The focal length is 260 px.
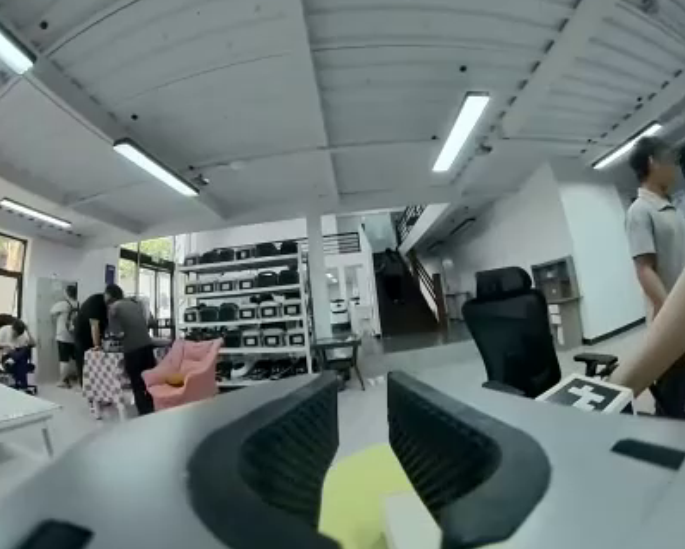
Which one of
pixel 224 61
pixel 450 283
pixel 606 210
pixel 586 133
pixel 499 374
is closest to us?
pixel 499 374

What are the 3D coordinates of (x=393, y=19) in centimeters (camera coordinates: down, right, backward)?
(-166.6, 30.4, -123.0)

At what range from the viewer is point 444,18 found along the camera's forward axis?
118.2 centimetres

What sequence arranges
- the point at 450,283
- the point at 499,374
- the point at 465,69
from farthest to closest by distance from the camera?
1. the point at 450,283
2. the point at 465,69
3. the point at 499,374

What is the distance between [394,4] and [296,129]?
1499 millimetres

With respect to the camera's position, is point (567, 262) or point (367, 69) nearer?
point (367, 69)

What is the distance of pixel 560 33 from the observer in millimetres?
1097

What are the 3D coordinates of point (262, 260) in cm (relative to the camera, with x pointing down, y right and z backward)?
(-17.9, -110.1, -353.9)

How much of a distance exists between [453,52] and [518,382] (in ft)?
7.52

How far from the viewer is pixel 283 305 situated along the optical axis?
3503mm

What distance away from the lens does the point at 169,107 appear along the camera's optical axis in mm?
1789

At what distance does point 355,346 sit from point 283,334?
3.219 ft

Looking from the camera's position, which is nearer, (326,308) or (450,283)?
(326,308)

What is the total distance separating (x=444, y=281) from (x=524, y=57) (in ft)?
13.41

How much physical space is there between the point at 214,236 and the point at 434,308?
15.452 feet

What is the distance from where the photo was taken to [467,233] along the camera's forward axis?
5273 millimetres

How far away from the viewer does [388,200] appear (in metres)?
4.04

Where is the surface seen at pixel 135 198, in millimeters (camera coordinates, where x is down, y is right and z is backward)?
(-1012, -3012, -3167)

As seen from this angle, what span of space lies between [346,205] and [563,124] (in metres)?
3.27

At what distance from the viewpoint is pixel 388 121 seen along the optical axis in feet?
7.65

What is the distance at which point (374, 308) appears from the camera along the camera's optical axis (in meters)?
4.87

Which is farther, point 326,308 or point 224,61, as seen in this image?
point 326,308

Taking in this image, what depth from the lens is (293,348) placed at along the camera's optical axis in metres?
3.34
